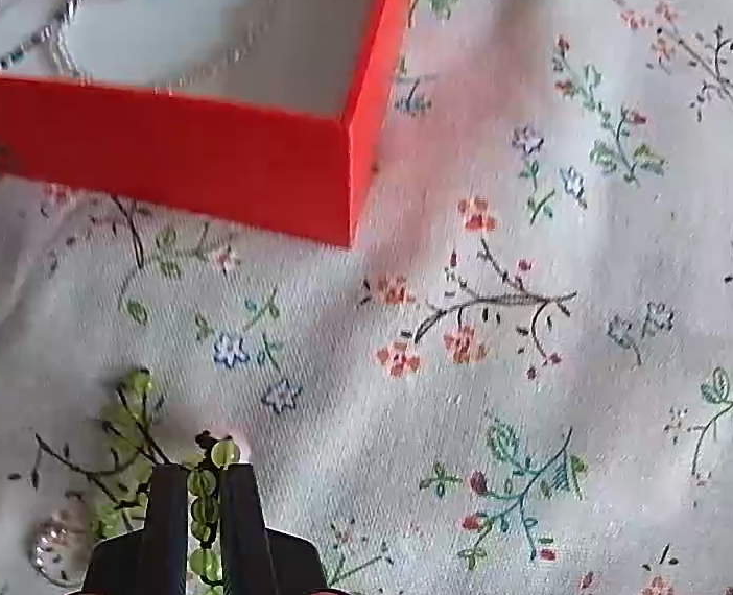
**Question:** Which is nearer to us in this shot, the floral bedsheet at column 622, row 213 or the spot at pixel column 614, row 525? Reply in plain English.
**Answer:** The spot at pixel column 614, row 525, by the look of it.

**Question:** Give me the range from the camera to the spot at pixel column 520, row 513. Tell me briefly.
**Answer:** Approximately 15.6 centimetres.

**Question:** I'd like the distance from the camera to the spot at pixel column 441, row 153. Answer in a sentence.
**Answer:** It's about 18.6 centimetres away.

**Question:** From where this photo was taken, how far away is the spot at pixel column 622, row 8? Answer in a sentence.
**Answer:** The spot at pixel column 622, row 8 sits about 21.3 centimetres away.

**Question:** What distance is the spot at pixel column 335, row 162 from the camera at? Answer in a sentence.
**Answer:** I'd say 13.3 centimetres.

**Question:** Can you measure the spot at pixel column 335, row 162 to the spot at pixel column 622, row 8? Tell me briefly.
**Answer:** Just about 15.5 centimetres.

